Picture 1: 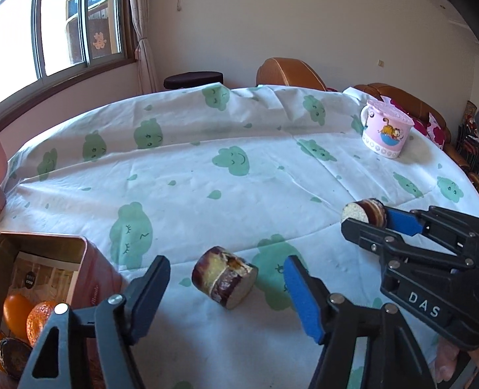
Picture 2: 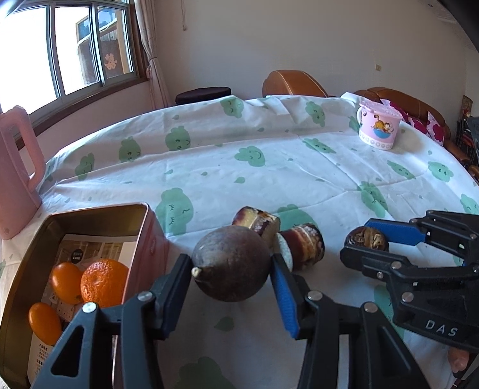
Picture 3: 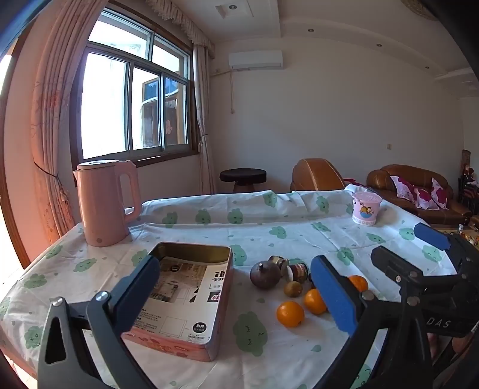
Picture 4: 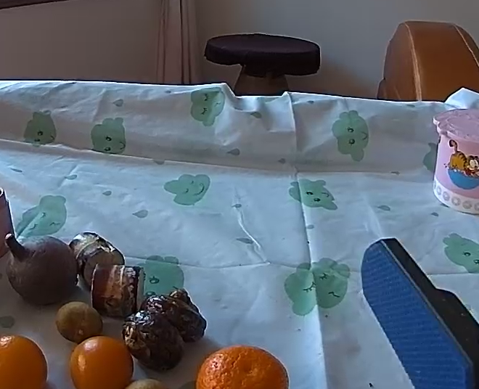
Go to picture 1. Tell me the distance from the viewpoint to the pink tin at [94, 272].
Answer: 3.6 in
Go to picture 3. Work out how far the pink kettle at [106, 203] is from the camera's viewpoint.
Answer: 15.1 in
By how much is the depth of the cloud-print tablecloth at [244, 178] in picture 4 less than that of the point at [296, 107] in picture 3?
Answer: 68.6 in
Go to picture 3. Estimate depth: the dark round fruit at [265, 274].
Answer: 10.3 in
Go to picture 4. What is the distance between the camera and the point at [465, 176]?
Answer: 16.1 in
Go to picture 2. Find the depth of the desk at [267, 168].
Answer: 10.3 in
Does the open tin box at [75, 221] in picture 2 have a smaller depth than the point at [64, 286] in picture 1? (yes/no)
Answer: no
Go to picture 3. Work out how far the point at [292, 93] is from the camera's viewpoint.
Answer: 85.1 in
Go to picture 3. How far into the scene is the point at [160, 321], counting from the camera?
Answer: 8.2 in
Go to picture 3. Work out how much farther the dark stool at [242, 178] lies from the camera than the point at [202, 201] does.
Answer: 63.0 in
